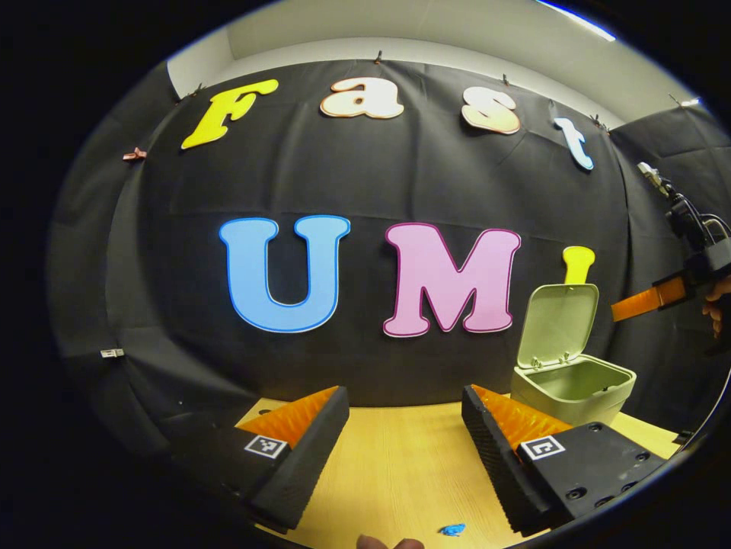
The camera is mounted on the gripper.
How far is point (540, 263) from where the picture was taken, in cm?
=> 56.5 cm
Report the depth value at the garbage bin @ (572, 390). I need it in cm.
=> 34.1 cm
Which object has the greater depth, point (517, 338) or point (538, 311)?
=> point (517, 338)
